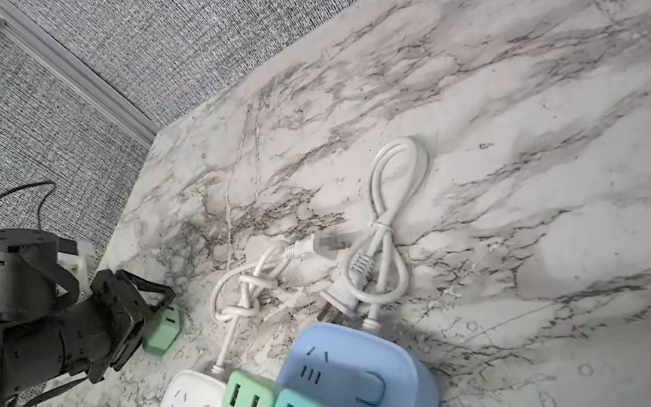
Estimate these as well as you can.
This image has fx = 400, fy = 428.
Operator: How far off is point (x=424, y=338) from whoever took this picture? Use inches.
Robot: 11.0 inches
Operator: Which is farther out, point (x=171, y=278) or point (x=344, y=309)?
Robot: Point (x=171, y=278)
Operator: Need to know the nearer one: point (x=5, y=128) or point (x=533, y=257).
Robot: Point (x=533, y=257)
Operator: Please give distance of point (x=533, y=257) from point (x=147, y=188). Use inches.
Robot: 26.8 inches
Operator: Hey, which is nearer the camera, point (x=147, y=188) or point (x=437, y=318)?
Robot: Point (x=437, y=318)
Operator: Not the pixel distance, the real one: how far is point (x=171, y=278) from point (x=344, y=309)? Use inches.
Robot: 12.2 inches
